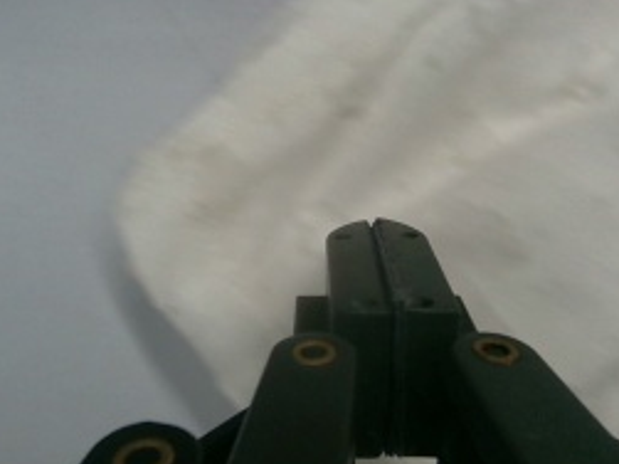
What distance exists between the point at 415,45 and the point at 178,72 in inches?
3.01

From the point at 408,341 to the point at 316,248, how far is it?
0.06 meters

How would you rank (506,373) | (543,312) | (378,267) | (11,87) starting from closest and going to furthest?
1. (506,373)
2. (378,267)
3. (543,312)
4. (11,87)

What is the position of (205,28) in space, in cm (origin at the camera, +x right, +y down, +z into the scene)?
(-3.4, -6.8, 18.0)

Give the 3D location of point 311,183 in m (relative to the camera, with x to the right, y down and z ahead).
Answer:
(0.001, -0.013, 0.148)

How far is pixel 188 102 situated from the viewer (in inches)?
6.40

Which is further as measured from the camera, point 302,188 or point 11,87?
point 11,87

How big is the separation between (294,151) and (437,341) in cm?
8.8

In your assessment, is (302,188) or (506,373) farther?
(302,188)

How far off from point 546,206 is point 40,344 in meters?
0.14

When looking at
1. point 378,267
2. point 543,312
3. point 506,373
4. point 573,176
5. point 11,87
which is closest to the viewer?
point 506,373

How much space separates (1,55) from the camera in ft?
0.58

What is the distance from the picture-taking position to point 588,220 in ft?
0.47

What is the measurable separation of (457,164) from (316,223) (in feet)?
0.15

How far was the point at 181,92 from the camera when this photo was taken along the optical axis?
0.17 m

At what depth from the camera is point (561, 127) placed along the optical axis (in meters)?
0.16

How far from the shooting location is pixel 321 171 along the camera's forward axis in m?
0.15

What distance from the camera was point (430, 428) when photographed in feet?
0.26

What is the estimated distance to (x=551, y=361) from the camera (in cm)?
12.3

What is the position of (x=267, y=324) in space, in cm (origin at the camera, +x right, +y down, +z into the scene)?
(-1.0, 2.2, 12.7)

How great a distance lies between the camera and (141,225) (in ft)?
0.46

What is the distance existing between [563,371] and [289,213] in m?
0.08

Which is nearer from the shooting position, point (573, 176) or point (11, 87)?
point (573, 176)
